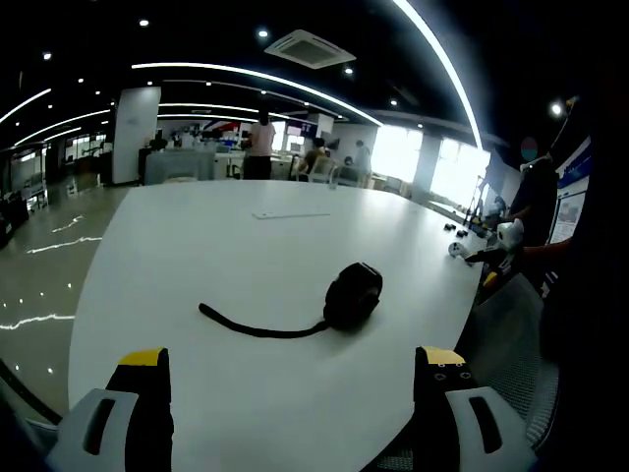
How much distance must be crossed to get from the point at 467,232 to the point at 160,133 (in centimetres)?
684.8

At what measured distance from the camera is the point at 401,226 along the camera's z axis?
0.868 meters

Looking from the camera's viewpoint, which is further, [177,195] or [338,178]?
[338,178]

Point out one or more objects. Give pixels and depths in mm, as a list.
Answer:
- tape measure (352, 294): 257 mm

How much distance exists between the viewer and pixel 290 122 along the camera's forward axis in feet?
11.725

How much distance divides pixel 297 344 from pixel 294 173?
12.327 ft

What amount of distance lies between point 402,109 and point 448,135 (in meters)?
1.345

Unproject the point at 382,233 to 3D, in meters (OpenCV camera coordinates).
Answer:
(0.281, -0.055, 0.715)

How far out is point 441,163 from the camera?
4.078 metres

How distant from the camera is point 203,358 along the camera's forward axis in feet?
0.643

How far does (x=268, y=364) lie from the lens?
0.693 feet

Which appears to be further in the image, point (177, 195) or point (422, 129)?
point (422, 129)

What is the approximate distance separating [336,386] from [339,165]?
414.4cm

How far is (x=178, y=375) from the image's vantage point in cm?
16.5

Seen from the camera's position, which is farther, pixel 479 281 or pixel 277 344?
pixel 479 281

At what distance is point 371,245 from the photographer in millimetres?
592

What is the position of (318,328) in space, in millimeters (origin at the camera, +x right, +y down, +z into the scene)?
(20, 109, 272)

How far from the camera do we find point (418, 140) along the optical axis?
4.416 metres
